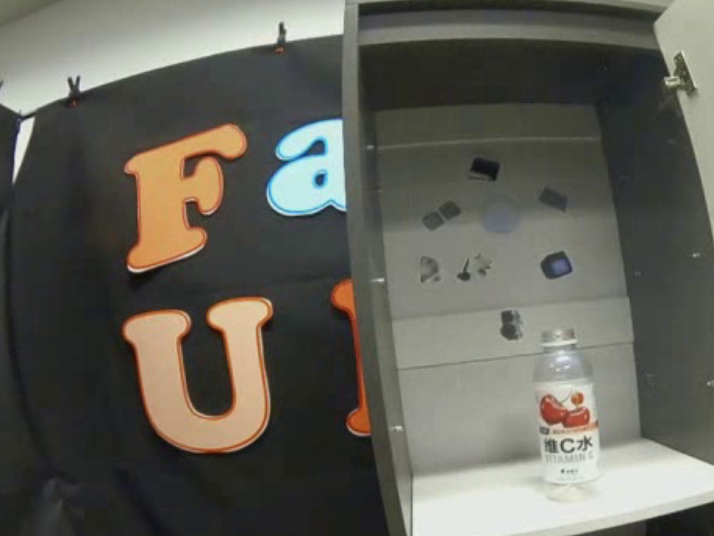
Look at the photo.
<question>I need the actual distance from the point at 494,107 to the point at 300,160, not the on-screen one. In cm, please.</question>
<answer>42.5</answer>
<question>Which one's nearer, the point at 442,24 or the point at 224,293?</question>
<answer>point at 442,24</answer>
<question>Compute the depth of the point at 300,160 in camera coordinates. In cm, please.</question>
<answer>103.3</answer>
<question>Estimate depth: the point at 494,107. In cm, please.</question>
<answer>78.2</answer>
<question>Can you tell how far the point at 317,277 is from the camera in cm?</question>
<answer>95.2</answer>
